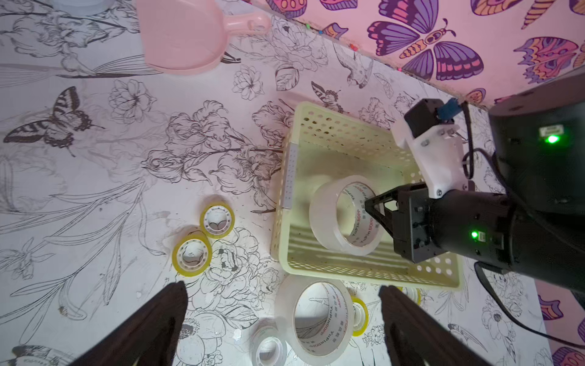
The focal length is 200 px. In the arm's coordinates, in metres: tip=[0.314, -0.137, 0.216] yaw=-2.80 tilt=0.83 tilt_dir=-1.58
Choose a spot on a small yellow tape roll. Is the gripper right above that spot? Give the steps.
Small yellow tape roll: at (192, 252)
Spot straight below the gripper: (229, 263)
Gap right in the picture ≈ -0.048 m
Gap up in the picture ≈ 0.014 m
Picture right, in the arm's axes = (cos(yaw), sin(yaw)) = (cos(-2.80), sin(-2.80)) = (-0.942, -0.335)
Picture up, in the arm's axes = (-sin(yaw), cos(yaw)) = (0.335, -0.942)
Move = gap right · picture right + gap up · picture up = -0.048 · (-0.942, -0.335) + 0.014 · (0.335, -0.942) = (0.050, 0.003) m
New position = tip + move = (0.314, -0.137) + (0.050, 0.003) = (0.364, -0.134) m
Distance to move = √(0.050² + 0.003²) = 0.050 m
Lined up (within 0.02 m)? 0.050 ≥ 0.02, so no
